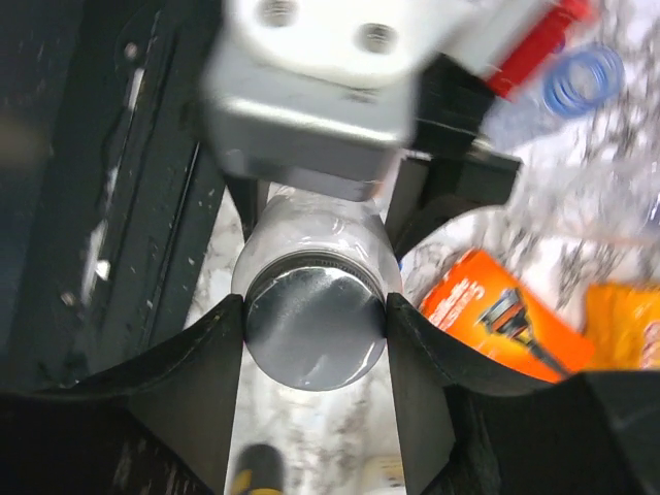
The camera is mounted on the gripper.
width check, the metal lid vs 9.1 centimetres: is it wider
No
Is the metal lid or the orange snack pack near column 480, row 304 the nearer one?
The metal lid
